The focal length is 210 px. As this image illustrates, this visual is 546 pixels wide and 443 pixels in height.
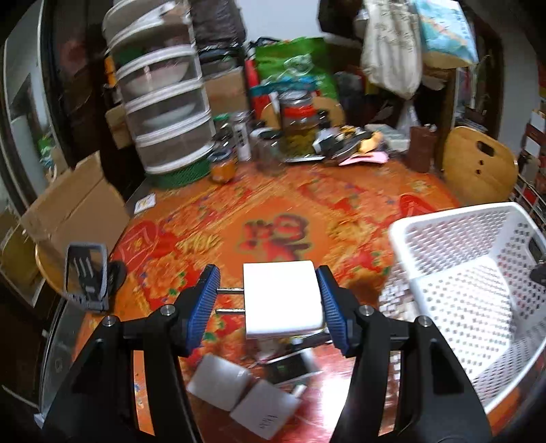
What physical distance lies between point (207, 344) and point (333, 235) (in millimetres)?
264

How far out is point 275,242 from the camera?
0.356 metres

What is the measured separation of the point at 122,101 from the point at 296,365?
0.670 meters

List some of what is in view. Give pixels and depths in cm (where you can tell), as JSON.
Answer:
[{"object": "white plug adapter", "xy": [282, 297], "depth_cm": 10.1}, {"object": "dark phone stand", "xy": [87, 276]}, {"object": "white perforated basket", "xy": [444, 218], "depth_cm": 17.5}]

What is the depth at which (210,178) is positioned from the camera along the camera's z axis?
0.568 m

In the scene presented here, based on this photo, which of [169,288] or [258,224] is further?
[258,224]

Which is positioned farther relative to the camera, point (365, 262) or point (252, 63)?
point (252, 63)

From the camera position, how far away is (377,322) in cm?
6.3

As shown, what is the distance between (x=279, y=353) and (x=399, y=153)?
2.127ft

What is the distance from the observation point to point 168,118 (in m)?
0.469

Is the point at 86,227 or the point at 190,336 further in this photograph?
the point at 86,227

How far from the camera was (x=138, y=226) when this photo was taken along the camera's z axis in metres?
0.445

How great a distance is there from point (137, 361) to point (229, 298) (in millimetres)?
179

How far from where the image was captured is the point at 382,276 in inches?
10.60

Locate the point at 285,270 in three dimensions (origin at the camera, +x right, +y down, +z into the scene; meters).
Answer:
(0.010, 0.030, 0.111)

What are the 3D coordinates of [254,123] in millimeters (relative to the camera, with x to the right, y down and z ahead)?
(-37, -271, 586)

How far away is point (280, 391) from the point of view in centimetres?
15.0

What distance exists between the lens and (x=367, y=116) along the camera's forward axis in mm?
911
